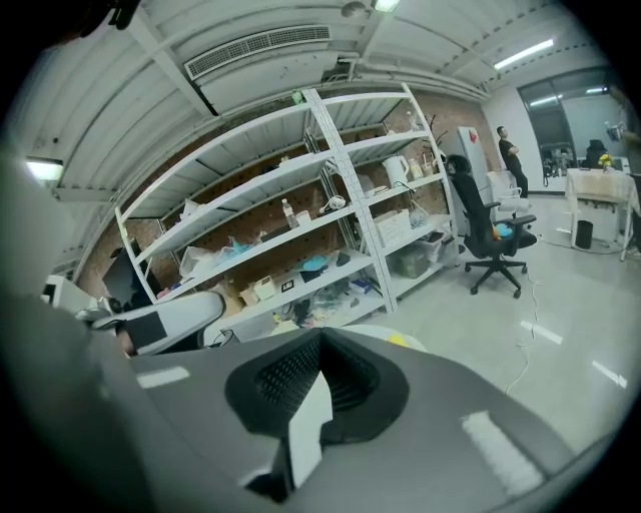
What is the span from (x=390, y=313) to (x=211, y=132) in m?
2.69

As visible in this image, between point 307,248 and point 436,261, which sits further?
point 307,248

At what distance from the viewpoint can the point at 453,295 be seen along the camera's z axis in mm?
1082

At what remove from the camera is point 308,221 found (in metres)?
1.04

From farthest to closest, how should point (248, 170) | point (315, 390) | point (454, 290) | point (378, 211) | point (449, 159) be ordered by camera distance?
point (378, 211) → point (248, 170) → point (454, 290) → point (449, 159) → point (315, 390)

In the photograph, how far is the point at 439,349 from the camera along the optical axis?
761 millimetres

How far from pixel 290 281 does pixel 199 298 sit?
1.24 meters

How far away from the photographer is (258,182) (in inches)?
35.52

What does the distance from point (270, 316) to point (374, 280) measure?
1.28 meters

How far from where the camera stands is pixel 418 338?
3.025 feet

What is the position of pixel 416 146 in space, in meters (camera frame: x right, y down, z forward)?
(1.316, -1.497, 1.654)

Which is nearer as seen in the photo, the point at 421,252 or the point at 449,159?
the point at 449,159

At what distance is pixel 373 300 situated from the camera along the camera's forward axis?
51.16 inches

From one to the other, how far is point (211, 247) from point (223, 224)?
31.0 cm

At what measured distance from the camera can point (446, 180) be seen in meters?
1.12

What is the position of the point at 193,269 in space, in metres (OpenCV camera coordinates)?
(-1.061, 0.127, 1.032)

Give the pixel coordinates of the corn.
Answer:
(399, 341)

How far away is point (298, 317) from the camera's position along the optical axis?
55.54 inches
